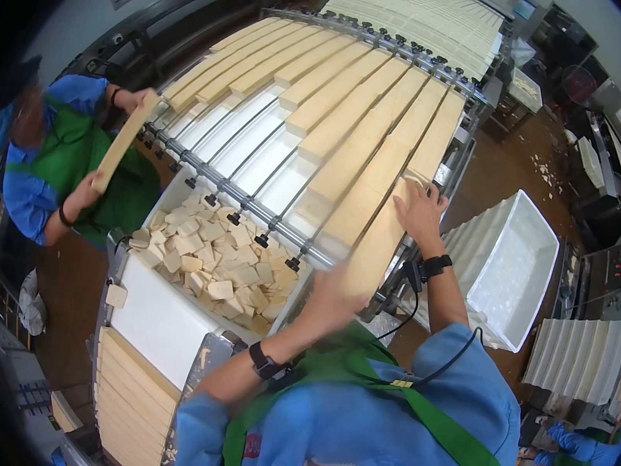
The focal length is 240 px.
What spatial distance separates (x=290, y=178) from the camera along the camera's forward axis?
621 millimetres

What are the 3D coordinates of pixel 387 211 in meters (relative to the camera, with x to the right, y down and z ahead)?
(0.180, -0.052, 0.540)

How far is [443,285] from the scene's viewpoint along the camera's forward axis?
38.6 centimetres

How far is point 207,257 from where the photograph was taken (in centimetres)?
79.7

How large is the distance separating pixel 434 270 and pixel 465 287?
48.9cm

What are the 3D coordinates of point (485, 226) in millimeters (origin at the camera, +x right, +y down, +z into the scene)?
(879, -43, 970)

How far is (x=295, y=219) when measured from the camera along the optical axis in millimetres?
604

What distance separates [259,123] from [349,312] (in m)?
0.63

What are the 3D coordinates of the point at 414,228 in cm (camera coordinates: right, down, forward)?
(22.0, -1.1, 47.4)

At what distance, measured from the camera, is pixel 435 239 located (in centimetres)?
45.2

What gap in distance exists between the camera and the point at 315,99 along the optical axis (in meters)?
0.67

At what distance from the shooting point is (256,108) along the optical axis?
2.310 ft

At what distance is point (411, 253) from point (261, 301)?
1.668ft

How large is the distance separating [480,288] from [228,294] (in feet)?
3.32

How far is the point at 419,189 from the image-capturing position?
1.703ft

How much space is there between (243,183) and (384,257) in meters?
0.42

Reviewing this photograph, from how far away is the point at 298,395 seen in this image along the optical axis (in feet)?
0.83

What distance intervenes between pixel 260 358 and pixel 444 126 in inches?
31.13
